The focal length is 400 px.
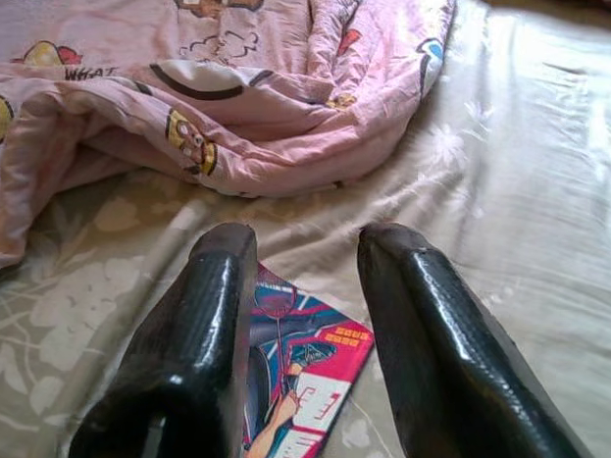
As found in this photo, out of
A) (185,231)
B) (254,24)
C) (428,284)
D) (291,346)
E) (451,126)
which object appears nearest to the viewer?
(428,284)

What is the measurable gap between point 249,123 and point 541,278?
373 mm

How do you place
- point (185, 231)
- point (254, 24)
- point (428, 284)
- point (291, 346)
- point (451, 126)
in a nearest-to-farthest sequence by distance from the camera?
1. point (428, 284)
2. point (291, 346)
3. point (185, 231)
4. point (451, 126)
5. point (254, 24)

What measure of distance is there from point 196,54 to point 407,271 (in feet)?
2.119

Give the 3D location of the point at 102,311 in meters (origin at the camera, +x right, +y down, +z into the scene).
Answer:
(-0.194, 0.079, 0.376)

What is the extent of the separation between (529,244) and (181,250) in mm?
386

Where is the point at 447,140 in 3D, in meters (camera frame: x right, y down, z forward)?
(0.191, -0.119, 0.529)

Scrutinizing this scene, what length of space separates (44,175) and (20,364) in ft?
0.633

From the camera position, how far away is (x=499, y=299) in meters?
0.405

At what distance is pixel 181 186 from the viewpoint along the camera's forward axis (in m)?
0.467

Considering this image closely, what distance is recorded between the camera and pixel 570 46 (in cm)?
68.1

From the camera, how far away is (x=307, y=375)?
34.4 centimetres

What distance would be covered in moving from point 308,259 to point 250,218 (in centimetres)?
8.5

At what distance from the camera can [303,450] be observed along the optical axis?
30.9 cm

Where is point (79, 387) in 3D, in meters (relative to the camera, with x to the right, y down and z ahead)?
(-0.191, 0.135, 0.333)

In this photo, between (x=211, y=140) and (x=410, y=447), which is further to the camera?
(x=211, y=140)

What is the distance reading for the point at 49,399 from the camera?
0.329 m

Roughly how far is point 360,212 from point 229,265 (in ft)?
1.304

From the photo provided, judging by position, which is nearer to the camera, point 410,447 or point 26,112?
point 410,447

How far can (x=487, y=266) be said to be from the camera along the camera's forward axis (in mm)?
428

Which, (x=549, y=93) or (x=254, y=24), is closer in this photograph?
(x=549, y=93)

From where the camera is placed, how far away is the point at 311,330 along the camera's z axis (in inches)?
14.50

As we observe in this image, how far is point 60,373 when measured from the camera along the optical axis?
341mm
